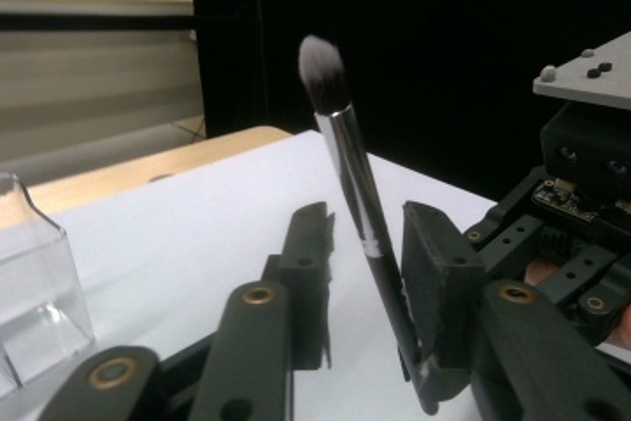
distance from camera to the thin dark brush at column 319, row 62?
2.7 in
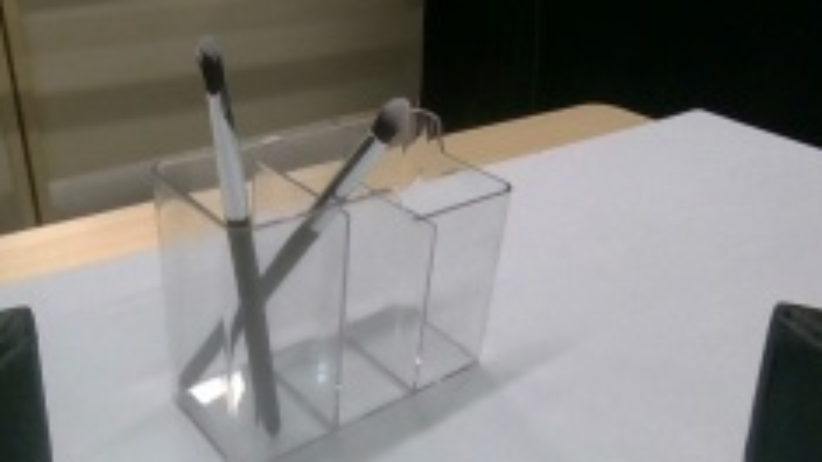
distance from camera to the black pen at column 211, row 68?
7.8 in
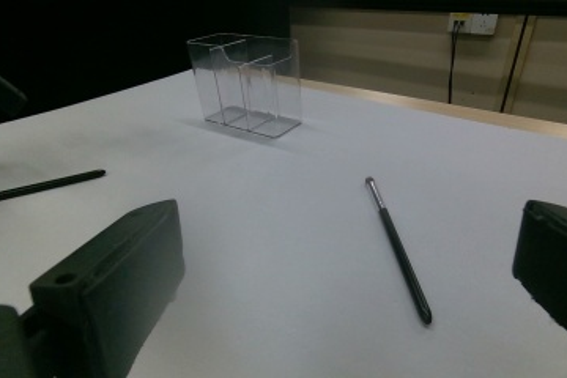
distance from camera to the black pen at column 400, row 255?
9.1 in
